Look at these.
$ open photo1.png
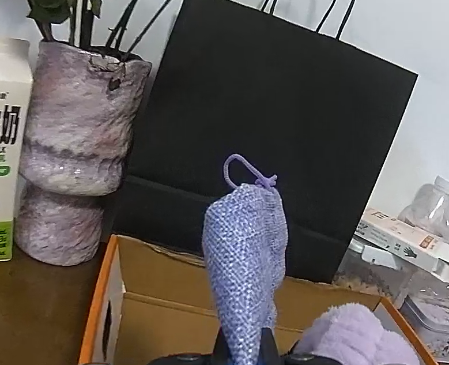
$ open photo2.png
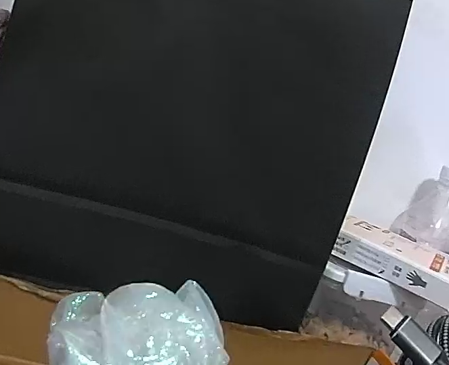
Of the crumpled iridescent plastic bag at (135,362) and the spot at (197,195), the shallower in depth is the crumpled iridescent plastic bag at (135,362).
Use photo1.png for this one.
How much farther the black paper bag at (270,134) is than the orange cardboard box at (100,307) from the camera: 12.1 centimetres.
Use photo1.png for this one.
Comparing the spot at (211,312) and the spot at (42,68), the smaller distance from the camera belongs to the spot at (42,68).
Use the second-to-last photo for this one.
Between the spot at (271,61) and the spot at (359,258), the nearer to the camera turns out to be the spot at (271,61).
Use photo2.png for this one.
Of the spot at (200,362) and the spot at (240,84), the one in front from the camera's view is the spot at (200,362).
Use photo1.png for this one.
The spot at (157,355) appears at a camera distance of 37.2 centimetres.
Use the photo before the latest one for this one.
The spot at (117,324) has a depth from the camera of 37.7 centimetres.
